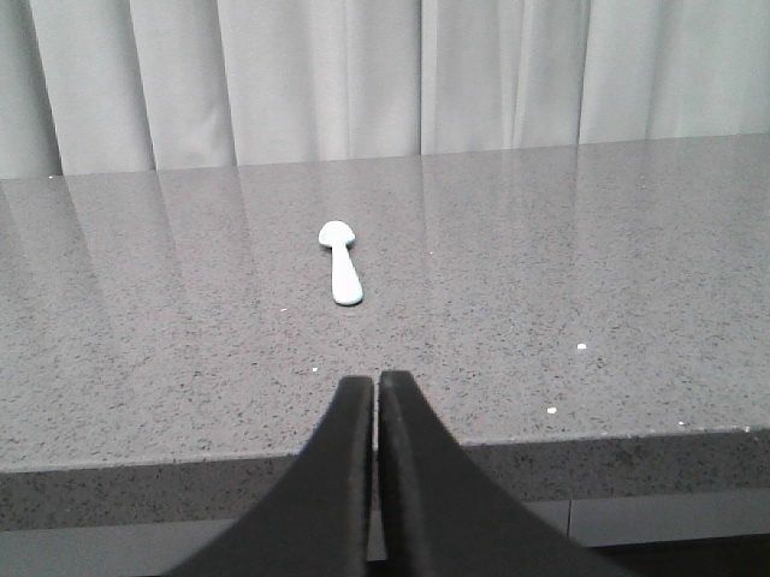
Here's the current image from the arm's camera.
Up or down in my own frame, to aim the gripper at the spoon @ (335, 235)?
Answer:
Down.
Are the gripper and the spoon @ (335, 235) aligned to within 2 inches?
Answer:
No.
